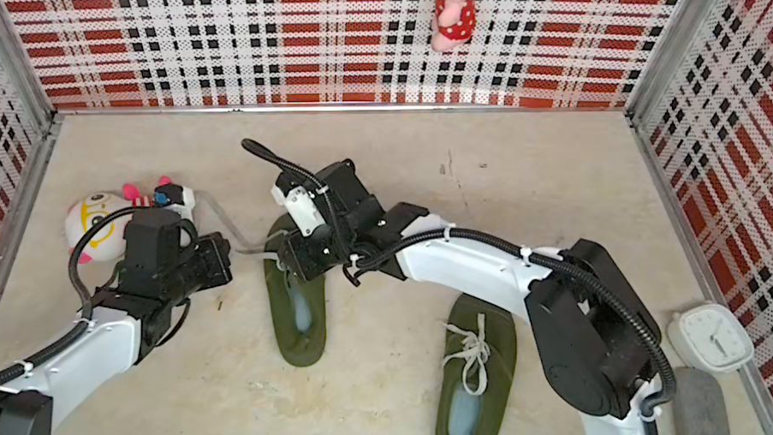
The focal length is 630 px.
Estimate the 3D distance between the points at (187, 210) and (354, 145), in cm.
44.2
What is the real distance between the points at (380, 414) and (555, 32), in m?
0.747
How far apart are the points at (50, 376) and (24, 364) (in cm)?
2.3
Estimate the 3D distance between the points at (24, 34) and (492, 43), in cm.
86.1
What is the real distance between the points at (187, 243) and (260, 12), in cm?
50.7
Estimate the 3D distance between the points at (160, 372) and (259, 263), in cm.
21.9
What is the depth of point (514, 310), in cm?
56.9
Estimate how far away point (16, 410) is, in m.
0.446
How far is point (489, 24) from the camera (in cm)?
115.1
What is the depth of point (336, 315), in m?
0.965
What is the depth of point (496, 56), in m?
1.207
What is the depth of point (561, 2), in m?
1.101
